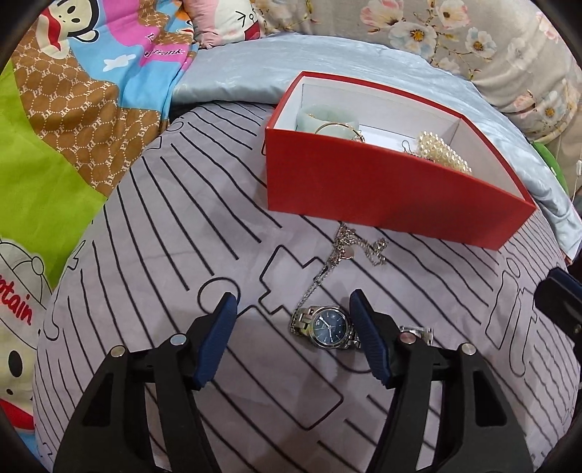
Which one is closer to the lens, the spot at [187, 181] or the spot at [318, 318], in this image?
the spot at [318, 318]
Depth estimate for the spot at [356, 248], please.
147 mm
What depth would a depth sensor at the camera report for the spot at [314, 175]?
131 mm
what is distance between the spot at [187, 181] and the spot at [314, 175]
113 mm
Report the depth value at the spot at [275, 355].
106 mm
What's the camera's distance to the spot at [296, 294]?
127 mm
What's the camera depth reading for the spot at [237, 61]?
336 mm
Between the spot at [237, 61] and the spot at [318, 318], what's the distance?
466 mm
